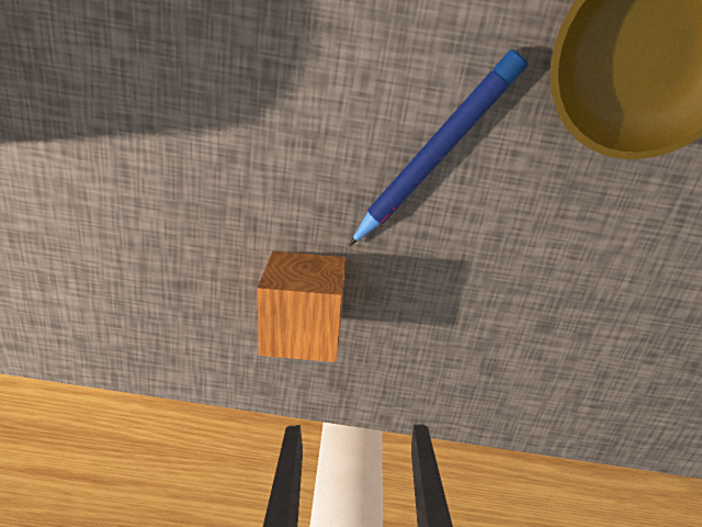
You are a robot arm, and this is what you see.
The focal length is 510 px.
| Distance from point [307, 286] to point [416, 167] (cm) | 7.0 |
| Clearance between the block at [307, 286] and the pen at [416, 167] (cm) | 0.9 |
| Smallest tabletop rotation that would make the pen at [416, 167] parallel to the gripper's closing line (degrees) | 51 |
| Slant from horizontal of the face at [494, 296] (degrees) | 0 |
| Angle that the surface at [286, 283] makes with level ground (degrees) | 90 |
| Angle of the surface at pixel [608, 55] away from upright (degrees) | 90 |
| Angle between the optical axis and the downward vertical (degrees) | 28 |
